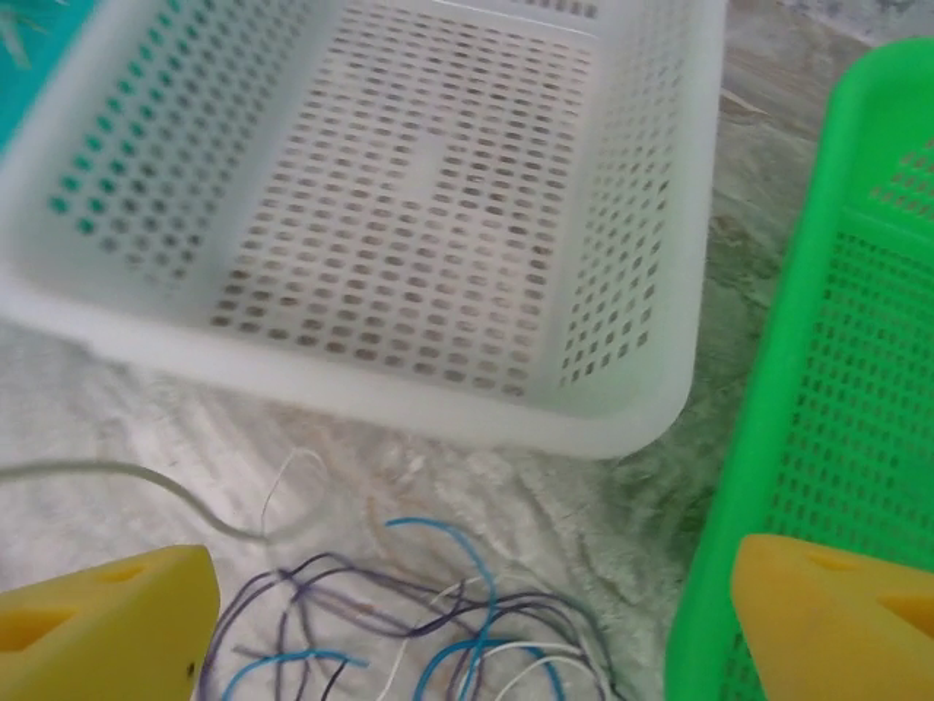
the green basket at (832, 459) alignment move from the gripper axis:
19 cm to the right and 10 cm down
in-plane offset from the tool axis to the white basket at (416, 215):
3 cm to the left and 0 cm up
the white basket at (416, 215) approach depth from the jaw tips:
26 cm
